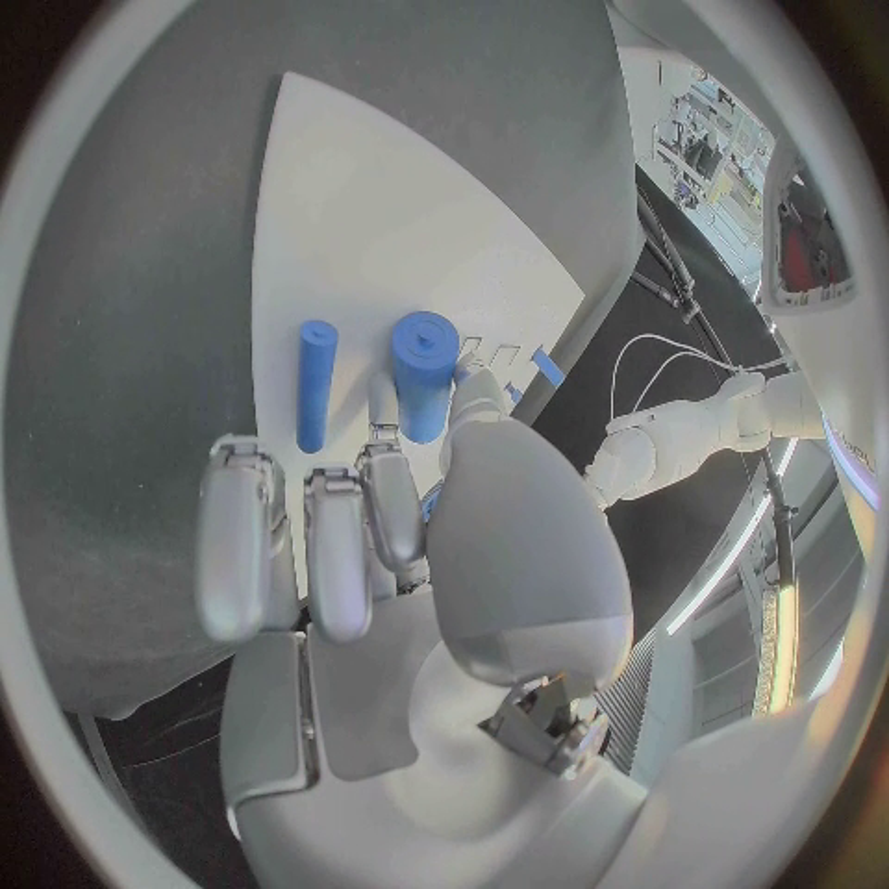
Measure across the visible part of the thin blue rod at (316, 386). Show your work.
Actual span ~ 4.9 cm
Edges: (313, 453), (319, 321)
Apparent span = sqrt((319 - 313)**2 + (453 - 321)**2) = 132 px
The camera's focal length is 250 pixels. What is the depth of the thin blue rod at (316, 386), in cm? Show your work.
Distance from the camera = focal length * actual span / apparent span = 250 * 4.9 / 132 = 9.3 cm
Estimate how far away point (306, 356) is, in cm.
8.0
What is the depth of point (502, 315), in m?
0.18
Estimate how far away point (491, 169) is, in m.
0.09
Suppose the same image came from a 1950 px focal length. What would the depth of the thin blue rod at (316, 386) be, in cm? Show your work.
Distance from the camera = focal length * actual span / apparent span = 1950 * 4.9 / 132 = 72.4 cm
